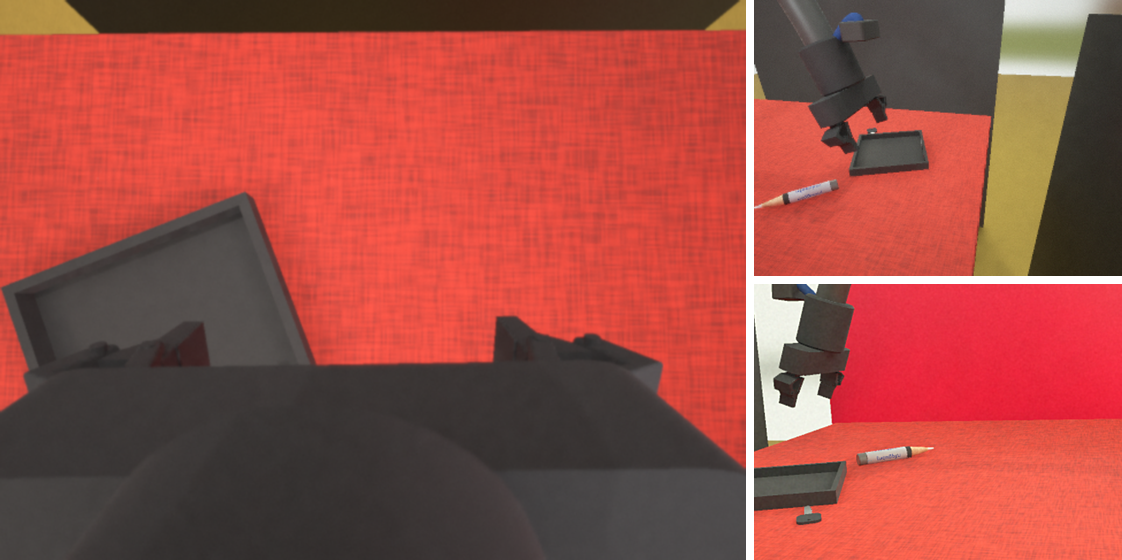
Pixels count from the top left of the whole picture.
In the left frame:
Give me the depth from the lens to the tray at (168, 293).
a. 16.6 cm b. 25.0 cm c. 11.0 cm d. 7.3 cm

b.

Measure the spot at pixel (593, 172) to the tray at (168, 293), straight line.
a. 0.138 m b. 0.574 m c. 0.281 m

c.

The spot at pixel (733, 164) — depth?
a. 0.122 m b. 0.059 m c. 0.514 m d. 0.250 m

d.

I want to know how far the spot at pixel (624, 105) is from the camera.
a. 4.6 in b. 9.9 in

b.

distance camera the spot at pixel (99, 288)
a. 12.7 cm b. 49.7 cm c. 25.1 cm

c.

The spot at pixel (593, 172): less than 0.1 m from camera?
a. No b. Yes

a.

